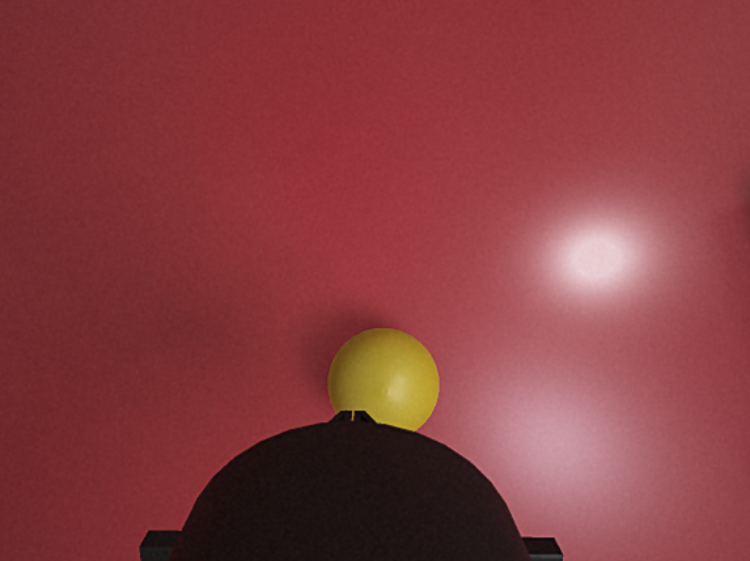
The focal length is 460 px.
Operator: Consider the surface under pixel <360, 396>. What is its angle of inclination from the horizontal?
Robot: Approximately 24 deg.
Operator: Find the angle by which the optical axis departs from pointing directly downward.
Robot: Approximately 5 deg.
